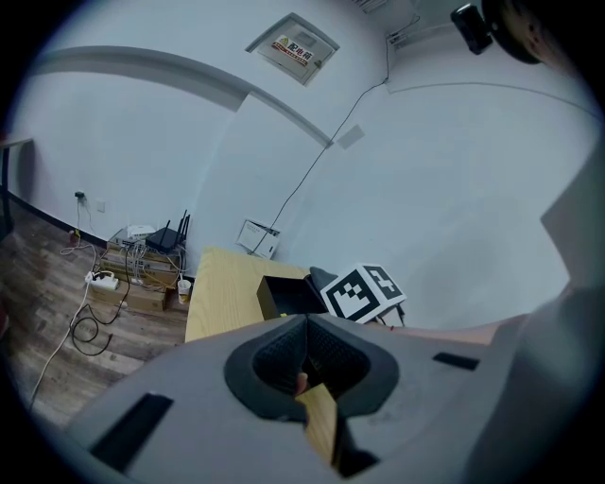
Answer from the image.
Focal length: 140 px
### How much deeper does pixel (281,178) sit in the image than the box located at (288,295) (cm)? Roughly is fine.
56

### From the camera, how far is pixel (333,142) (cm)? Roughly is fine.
91

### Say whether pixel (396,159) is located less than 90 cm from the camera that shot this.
yes

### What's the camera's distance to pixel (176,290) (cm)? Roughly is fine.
79

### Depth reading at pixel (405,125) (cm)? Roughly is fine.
58

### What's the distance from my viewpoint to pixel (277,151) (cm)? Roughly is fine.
84

